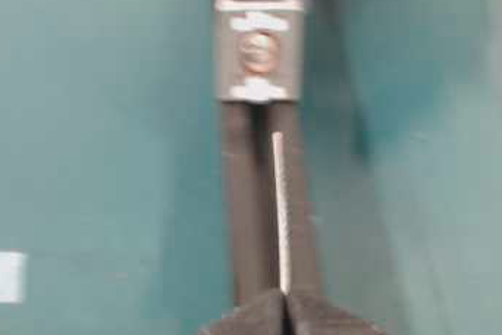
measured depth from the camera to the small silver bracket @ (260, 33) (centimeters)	23
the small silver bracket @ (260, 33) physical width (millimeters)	21
